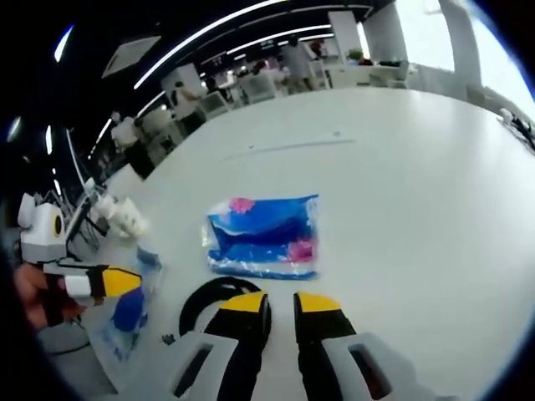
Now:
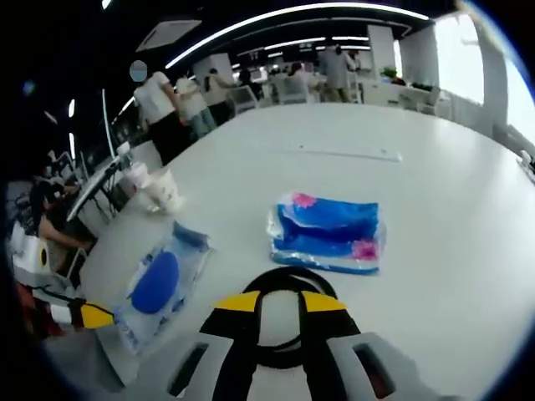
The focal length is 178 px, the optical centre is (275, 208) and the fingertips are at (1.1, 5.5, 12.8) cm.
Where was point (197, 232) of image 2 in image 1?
[151, 253]
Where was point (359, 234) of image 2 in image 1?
[294, 234]
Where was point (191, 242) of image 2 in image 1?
[149, 263]
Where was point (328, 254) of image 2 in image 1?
[262, 260]
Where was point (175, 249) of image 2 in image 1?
[138, 270]
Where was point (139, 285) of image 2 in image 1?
[117, 307]
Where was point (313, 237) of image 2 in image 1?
[247, 244]
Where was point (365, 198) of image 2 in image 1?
[311, 189]
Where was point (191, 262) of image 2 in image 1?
[148, 281]
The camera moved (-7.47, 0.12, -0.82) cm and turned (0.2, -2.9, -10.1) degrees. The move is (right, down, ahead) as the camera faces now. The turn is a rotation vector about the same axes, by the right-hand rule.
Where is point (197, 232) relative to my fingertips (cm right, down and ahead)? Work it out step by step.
In image 1: (151, 253)
Lens distortion: too large to triangulate
Depth by eye ≈ 21.7 cm
Right of the camera ≈ -10.3 cm
Down from the camera ≈ 3.2 cm
From the fingertips = (right, down, depth) - fingertips = (-10.3, 3.2, 21.7) - (1.1, 5.5, 12.8) = (-11.4, -2.3, 8.9) cm
Is that point where the fingertips would close? no
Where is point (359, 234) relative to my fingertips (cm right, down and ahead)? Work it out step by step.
In image 1: (294, 234)
Lens distortion: too large to triangulate
Depth by eye ≈ 18.7 cm
Right of the camera ≈ 9.7 cm
Down from the camera ≈ 3.0 cm
From the fingertips = (right, down, depth) - fingertips = (9.7, 3.0, 18.7) - (1.1, 5.5, 12.8) = (8.6, -2.5, 5.9) cm
Is that point where the fingertips would close? no
